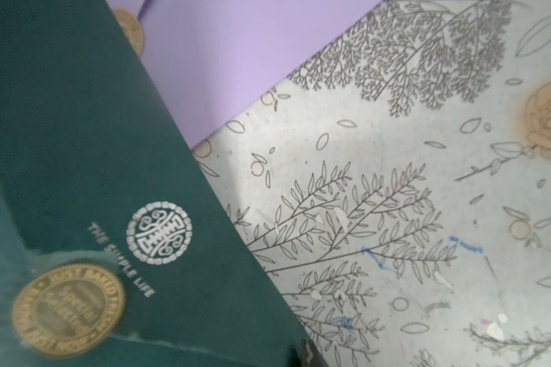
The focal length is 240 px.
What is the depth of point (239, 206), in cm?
10.9
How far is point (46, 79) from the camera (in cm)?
8.5
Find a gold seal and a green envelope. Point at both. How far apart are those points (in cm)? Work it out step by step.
Gold seal: pixel (68, 307), depth ≈ 6.8 cm
Green envelope: pixel (68, 150), depth ≈ 8.1 cm
Gap in the image plane ≈ 4.6 cm
Depth gap = 8.1 - 6.8 = 1.3 cm
Straight-line distance = √(gap in the image plane² + depth gap²) = √(4.6² + 1.3²) = 4.8 cm
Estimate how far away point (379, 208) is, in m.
0.103
